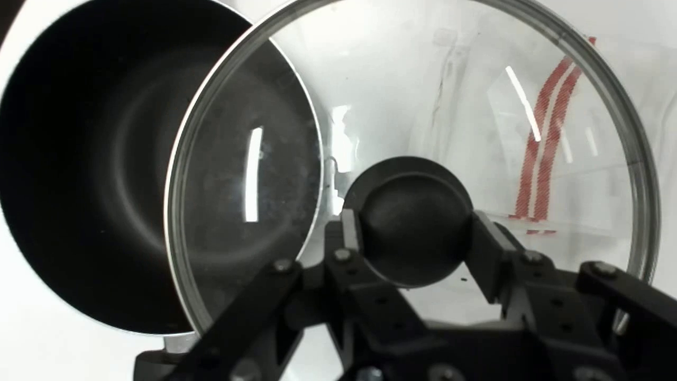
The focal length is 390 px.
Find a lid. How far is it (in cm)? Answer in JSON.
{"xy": [464, 83], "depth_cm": 32.0}
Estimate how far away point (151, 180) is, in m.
0.381
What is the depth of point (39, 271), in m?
0.304
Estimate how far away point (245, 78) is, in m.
0.222
